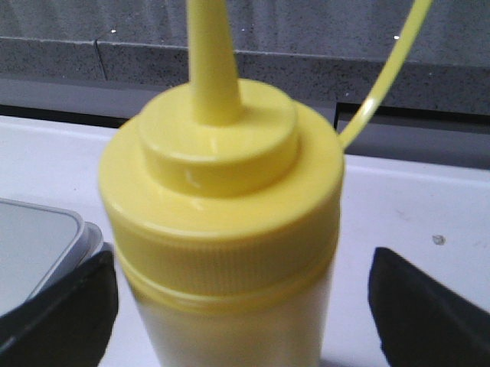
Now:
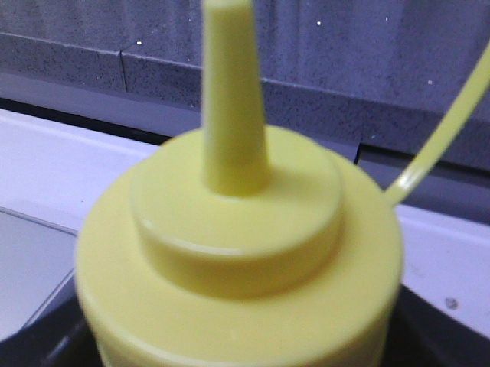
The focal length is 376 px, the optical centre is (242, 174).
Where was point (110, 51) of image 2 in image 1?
[86, 41]
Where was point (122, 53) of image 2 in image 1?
[97, 42]
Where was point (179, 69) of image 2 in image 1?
[154, 51]
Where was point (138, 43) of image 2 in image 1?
[113, 31]
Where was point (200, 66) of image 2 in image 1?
[174, 44]
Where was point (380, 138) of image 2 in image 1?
[353, 95]
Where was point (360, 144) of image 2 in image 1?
[337, 104]
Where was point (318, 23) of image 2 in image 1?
out of view
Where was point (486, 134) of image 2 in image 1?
[452, 78]
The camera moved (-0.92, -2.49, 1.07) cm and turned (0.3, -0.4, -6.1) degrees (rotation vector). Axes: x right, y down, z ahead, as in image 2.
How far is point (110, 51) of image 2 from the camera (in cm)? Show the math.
Match in image 1: (86, 41)
Lens distortion: small
With the camera's turn undone = (86, 41) rotated by (-0.3, 0.4, 6.1) degrees = (104, 28)
Parallax in y = 28 − 51 = -23 px
Pixels from centre = 28 − 174 = -146 px
Depth = (focal length × move down − pixels from centre × move ahead) / parallax = (376 × (-2.49) − (-146) × 1.07) / (-23) = (-936.24 − (-156.22)) / (-23) = -780.02 / (-23) = 33.9 cm
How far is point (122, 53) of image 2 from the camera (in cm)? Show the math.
Match in image 1: (97, 42)
Lens distortion: small
With the camera's turn undone = (97, 42) rotated by (-0.3, 0.4, 6.1) degrees = (115, 30)
Parallax in y = 30 − 53 = -23 px
Pixels from centre = 30 − 174 = -144 px
Depth = (focal length × move down − pixels from centre × move ahead) / parallax = (376 × (-2.49) − (-144) × 1.07) / (-23) = (-936.24 − (-154.08)) / (-23) = -782.16 / (-23) = 34.0 cm
